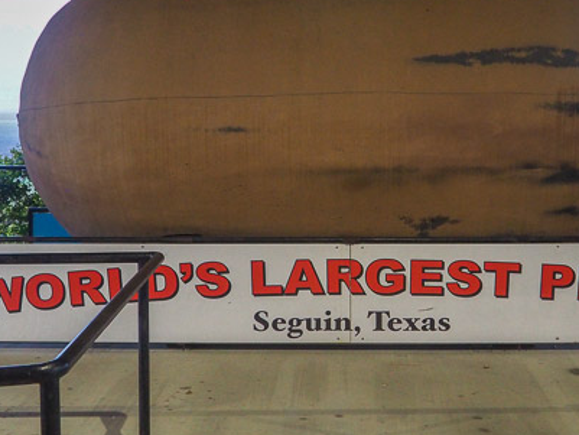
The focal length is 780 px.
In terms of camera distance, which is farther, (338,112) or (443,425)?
(338,112)

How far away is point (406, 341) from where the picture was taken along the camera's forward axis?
14.8ft

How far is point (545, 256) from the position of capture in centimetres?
439

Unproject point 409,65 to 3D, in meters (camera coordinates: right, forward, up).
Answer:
(0.68, 4.34, 0.86)

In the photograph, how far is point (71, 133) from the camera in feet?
16.0

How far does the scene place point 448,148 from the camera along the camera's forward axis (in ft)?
14.2

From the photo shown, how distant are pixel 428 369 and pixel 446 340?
11.1 inches

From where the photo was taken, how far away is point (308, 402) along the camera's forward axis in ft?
12.6

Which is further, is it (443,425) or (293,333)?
(293,333)

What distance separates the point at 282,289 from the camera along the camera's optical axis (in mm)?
4554

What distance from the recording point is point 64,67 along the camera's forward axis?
493 cm

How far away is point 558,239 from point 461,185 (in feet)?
2.02

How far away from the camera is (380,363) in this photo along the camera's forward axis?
4400mm

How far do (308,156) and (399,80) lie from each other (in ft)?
2.20

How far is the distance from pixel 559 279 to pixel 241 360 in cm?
185

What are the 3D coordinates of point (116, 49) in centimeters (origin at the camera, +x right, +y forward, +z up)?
(-105, 475, 102)

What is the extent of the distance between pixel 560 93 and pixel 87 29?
2.94m

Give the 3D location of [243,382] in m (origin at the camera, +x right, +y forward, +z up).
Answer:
(-0.23, 4.16, -0.85)

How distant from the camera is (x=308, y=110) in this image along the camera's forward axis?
4374 mm

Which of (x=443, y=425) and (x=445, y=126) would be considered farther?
(x=445, y=126)

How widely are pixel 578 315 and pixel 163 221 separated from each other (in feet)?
8.16
